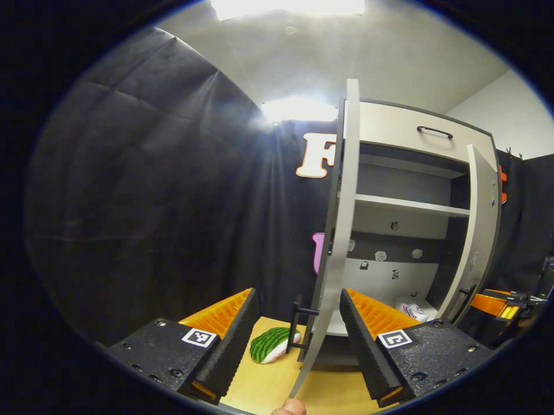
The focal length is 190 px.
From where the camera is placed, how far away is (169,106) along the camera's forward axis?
0.38 m

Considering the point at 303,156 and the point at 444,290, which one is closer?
the point at 444,290

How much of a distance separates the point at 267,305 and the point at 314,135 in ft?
3.94

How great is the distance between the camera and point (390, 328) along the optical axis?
0.07m

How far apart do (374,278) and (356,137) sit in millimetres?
654

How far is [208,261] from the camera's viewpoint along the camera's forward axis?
649 millimetres

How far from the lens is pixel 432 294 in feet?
1.51

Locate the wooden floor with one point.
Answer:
(266, 385)

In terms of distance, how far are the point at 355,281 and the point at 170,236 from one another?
26.47 inches

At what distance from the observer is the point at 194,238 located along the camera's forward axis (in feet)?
1.90

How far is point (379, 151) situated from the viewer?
0.42 metres

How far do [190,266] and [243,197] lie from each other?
431mm

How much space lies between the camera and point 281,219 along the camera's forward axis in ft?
3.31

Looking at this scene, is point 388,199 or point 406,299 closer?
point 388,199

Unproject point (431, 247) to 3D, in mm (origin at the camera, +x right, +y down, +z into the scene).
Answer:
(585, 177, 510)

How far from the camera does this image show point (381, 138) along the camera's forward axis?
37.6 cm

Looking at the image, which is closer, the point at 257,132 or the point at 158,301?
the point at 158,301

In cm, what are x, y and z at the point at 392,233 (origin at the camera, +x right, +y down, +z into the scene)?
(42.3, 11.0, 57.7)
